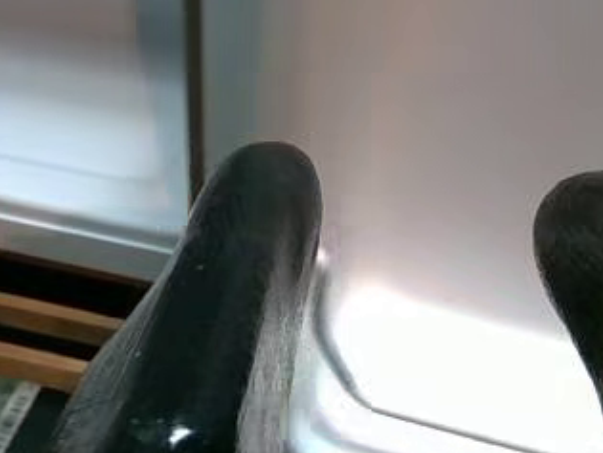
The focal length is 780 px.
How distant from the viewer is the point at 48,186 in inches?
15.38

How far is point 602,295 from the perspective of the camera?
8.2 cm

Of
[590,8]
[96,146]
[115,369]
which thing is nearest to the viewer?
[115,369]

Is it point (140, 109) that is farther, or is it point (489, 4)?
point (140, 109)

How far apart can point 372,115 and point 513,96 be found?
0.130 ft

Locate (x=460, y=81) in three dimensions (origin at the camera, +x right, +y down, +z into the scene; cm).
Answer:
(4.4, -4.0, 21.0)

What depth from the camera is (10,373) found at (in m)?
0.358

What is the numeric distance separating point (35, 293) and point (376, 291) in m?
0.220

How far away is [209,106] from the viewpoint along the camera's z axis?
0.774ft

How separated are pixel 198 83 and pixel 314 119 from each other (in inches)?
1.71

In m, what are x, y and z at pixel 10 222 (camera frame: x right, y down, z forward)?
(-0.137, -0.003, 0.380)

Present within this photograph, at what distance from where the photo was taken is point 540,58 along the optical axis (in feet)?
0.656

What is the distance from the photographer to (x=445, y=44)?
0.205m

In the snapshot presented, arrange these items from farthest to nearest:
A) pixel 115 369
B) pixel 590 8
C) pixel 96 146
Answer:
pixel 96 146
pixel 590 8
pixel 115 369

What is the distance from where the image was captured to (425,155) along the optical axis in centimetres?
22.7

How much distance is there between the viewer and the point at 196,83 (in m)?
0.237

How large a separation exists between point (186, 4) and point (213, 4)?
16 millimetres

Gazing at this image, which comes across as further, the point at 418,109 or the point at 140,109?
the point at 140,109

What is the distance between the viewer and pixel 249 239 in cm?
7.2

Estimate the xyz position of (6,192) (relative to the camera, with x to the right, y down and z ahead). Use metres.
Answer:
(-0.141, -0.018, 0.386)

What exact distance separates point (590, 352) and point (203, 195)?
4.7cm

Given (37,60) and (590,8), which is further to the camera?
(37,60)

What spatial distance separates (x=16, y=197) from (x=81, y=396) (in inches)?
13.39
